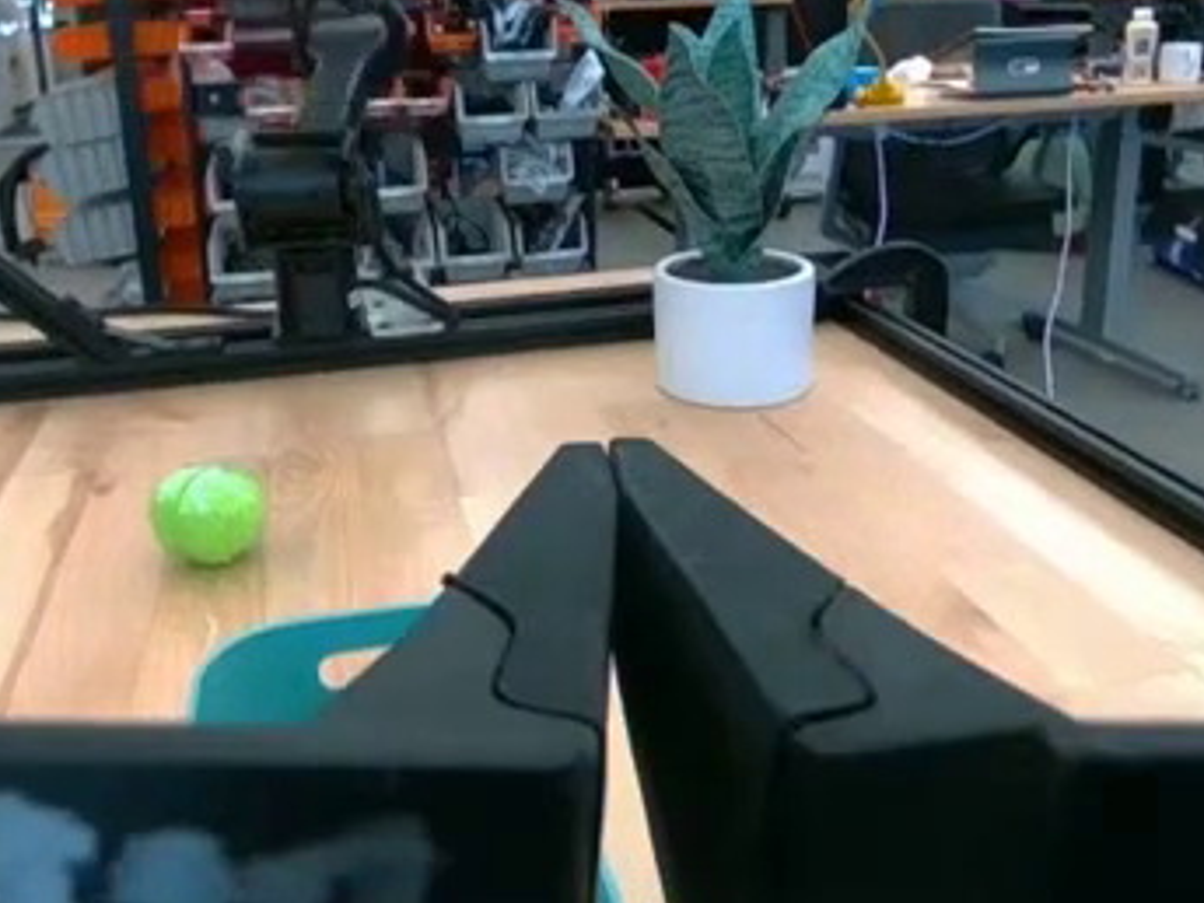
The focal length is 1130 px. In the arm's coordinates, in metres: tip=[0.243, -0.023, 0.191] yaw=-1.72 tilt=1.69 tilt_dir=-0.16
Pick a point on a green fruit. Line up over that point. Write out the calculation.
Green fruit: pixel (211, 498)
Where the gripper would land: below the picture
Offset right in the picture ~ -0.146 m
Offset up in the picture ~ 0.363 m
Picture right, in the arm's axes = (cos(yaw), sin(yaw)) = (cos(-1.72), sin(-1.72)) = (-0.149, -0.989)
Picture up, in the arm's axes = (-sin(yaw), cos(yaw)) = (0.989, -0.149)
Move = offset right * picture right + offset up * picture up = -0.146 * (-0.149, -0.989) + 0.363 * (0.989, -0.149) = (0.381, 0.090) m
New position = tip + move = (0.243, -0.023) + (0.381, 0.090) = (0.624, 0.067) m
Length of the move = sqrt(0.381**2 + 0.090**2) = 0.391 m
Lined up already (within 0.02 m)? 0.391 >= 0.02, so no
